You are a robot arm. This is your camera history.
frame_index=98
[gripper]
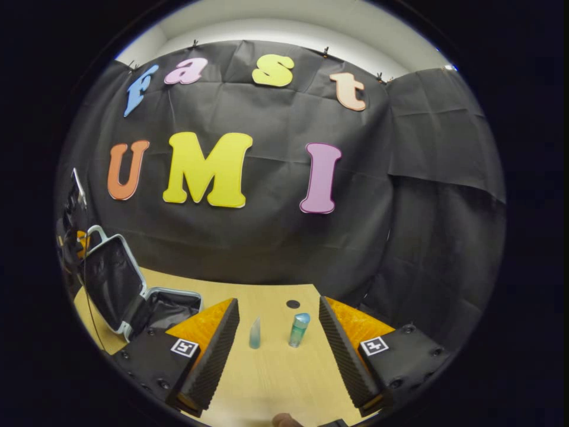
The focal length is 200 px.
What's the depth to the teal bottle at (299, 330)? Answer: That's 0.424 m.
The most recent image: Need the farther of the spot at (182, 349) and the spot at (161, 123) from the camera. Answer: The spot at (161, 123) is further away.
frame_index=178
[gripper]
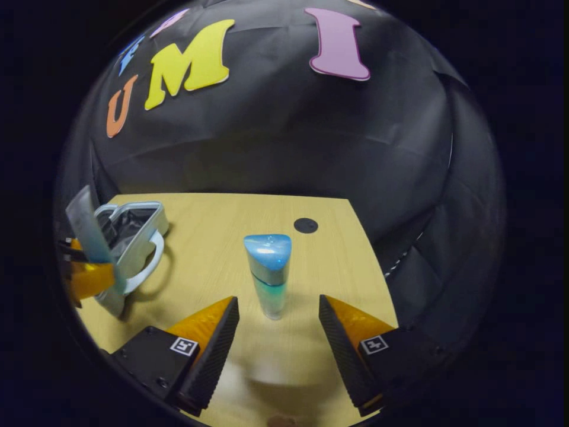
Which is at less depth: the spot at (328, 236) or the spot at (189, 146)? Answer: The spot at (328, 236).
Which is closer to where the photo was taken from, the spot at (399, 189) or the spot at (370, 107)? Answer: It looks like the spot at (370, 107) is nearer.
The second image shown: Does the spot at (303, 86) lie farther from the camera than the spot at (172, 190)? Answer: no
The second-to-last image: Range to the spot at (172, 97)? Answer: Estimated at 0.631 m.
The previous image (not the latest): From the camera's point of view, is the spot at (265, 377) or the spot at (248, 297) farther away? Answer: The spot at (248, 297) is further away.
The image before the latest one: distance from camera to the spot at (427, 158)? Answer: About 0.723 m.
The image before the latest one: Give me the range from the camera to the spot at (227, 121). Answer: 0.700 m, roughly.
